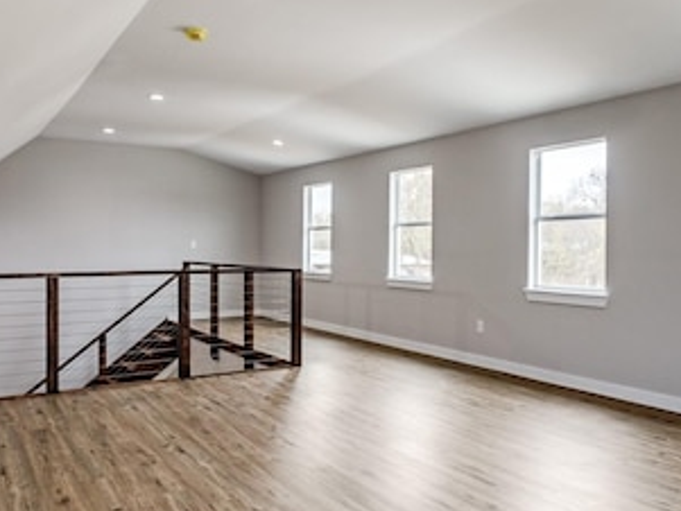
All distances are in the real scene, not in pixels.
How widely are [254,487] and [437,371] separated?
9.92ft

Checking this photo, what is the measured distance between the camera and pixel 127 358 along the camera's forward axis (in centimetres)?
757

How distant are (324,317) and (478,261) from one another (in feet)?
9.45

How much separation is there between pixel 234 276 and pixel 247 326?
125 inches

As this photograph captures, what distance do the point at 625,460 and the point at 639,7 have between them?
2455mm

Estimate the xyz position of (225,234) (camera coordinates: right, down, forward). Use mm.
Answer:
(-1784, -326, 9469)

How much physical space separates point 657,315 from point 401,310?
2894mm

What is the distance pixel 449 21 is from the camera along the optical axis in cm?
380

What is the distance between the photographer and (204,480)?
9.87 feet

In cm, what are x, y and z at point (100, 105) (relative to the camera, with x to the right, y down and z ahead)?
(-244, -152, 623)

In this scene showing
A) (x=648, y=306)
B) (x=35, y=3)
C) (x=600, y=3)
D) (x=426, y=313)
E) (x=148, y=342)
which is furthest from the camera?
(x=148, y=342)

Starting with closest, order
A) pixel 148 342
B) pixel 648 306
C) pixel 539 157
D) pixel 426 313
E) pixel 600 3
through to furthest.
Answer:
pixel 600 3 < pixel 648 306 < pixel 539 157 < pixel 426 313 < pixel 148 342

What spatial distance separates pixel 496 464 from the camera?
3.31 metres

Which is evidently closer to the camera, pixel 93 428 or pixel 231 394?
pixel 93 428

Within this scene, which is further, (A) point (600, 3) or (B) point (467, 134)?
(B) point (467, 134)

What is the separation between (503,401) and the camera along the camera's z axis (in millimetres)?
4639

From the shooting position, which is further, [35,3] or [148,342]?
[148,342]

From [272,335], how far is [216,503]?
5.00 meters

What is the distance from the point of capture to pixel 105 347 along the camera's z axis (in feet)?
26.4

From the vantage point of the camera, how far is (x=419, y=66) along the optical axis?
467 cm

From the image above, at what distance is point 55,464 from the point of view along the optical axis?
10.4ft

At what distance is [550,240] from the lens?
5.35 m

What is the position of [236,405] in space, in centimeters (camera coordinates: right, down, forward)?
(-74, 107, 436)
